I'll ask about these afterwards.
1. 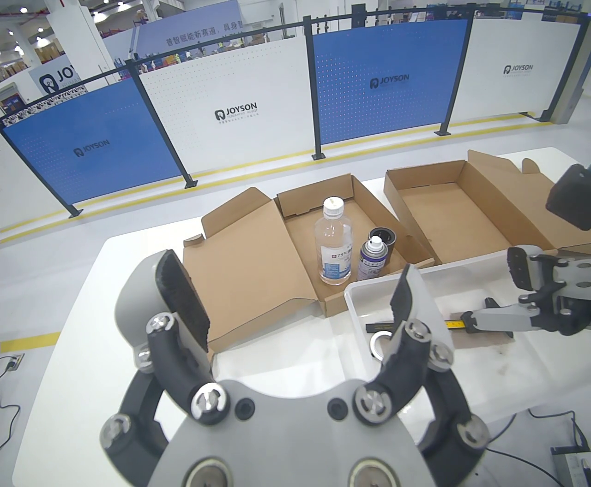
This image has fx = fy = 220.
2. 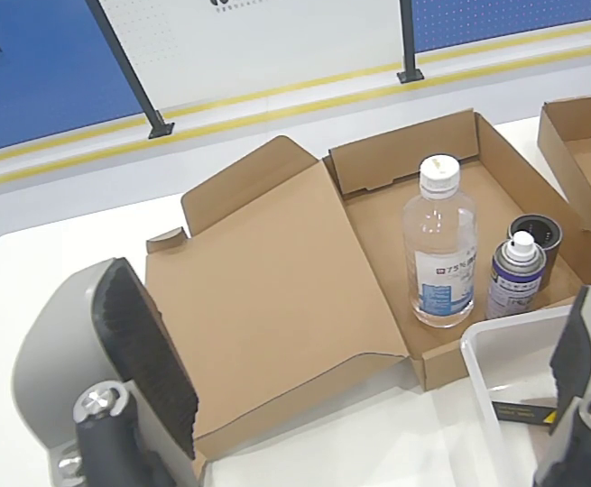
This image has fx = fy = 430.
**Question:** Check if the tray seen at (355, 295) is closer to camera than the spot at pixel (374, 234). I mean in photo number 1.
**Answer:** Yes.

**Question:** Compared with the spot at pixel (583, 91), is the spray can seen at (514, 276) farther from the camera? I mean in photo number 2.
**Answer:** No.

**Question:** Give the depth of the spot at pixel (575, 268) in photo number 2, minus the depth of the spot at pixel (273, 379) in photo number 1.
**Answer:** 69 millimetres.

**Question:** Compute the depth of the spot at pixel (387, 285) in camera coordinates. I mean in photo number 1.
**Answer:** 343 millimetres.

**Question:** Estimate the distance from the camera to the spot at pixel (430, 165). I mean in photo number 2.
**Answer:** 323 millimetres.

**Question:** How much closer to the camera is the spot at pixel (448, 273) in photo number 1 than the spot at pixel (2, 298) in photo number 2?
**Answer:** 289 millimetres.

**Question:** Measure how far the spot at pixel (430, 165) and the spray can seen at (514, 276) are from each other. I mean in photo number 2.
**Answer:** 121 millimetres.

